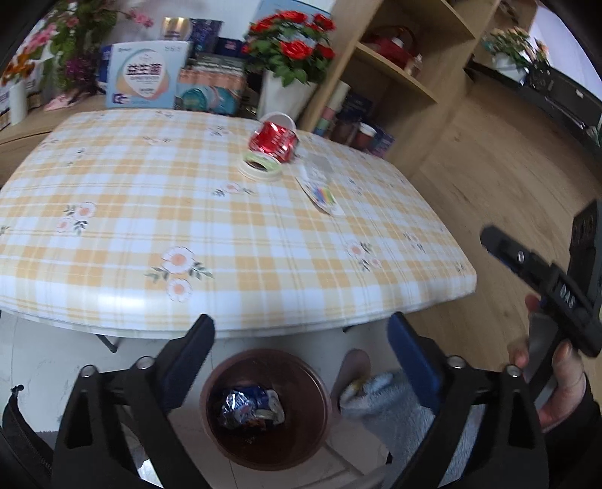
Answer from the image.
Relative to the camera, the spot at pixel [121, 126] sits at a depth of 0.363 m.
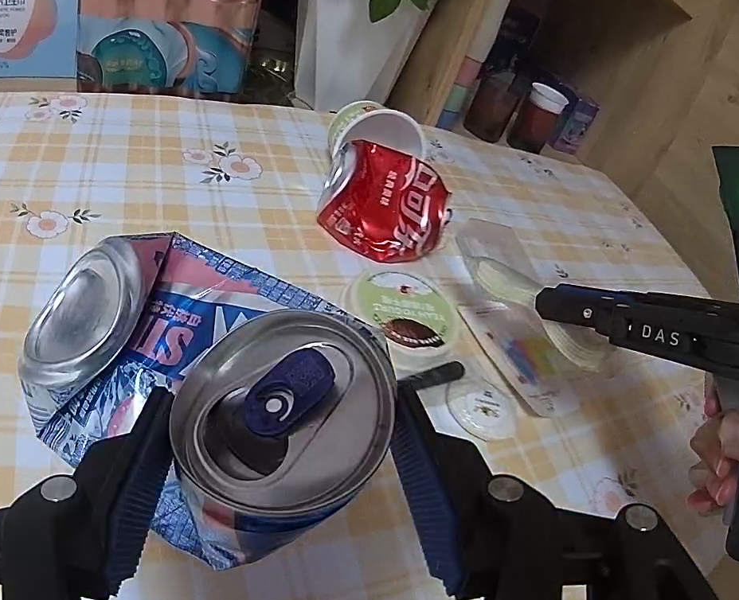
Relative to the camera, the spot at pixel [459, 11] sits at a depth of 0.521 m.
